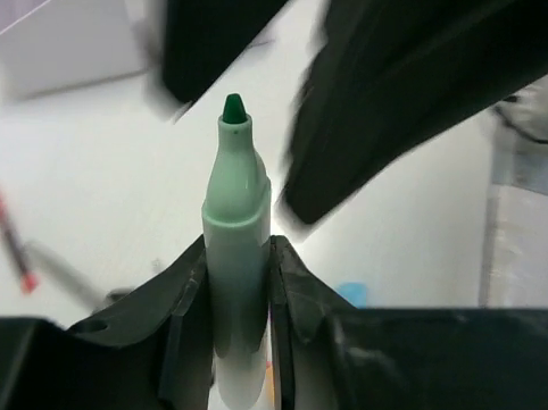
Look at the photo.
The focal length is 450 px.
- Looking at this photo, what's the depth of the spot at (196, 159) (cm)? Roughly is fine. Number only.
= 44
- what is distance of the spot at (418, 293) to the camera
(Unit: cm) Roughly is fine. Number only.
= 39
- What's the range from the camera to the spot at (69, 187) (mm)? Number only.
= 417
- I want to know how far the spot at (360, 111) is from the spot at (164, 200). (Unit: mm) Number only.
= 347
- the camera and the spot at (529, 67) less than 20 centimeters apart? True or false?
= True.
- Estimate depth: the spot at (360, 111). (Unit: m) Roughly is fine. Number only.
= 0.09
